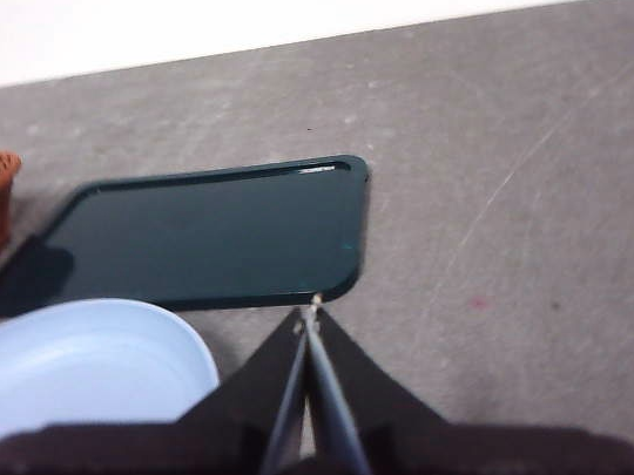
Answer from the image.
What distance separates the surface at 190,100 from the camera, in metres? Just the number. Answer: 0.626
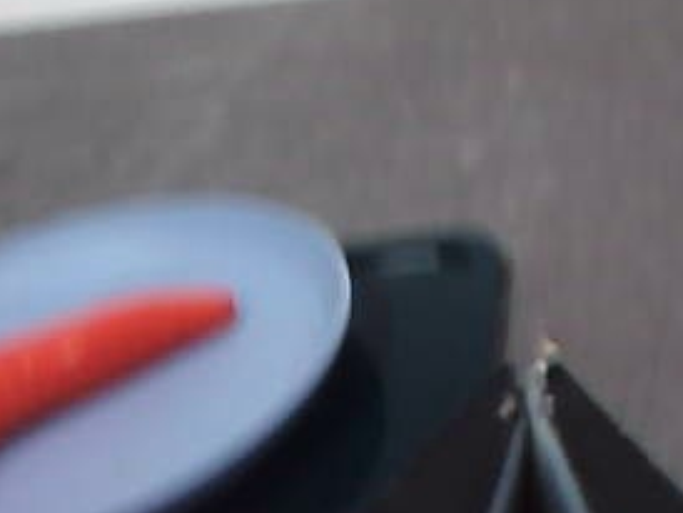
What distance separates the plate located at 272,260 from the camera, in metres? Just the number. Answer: 0.445
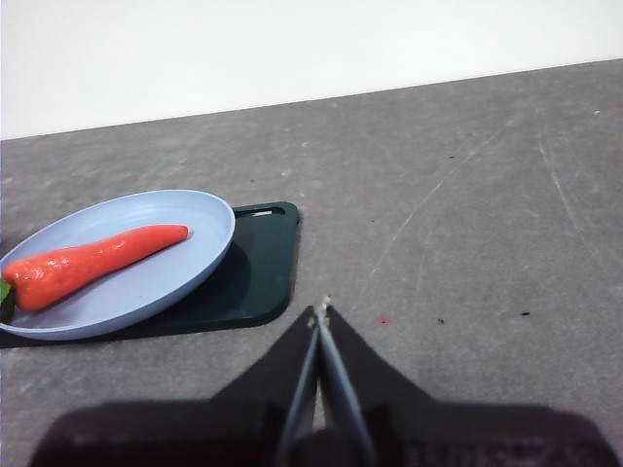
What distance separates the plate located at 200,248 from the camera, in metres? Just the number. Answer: 0.378
